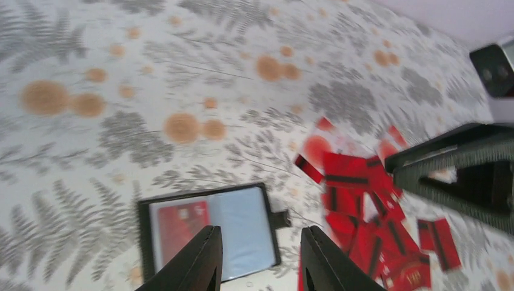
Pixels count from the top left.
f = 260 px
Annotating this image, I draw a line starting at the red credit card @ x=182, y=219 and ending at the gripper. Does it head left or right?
right
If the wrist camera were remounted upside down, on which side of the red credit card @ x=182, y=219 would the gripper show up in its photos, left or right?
left
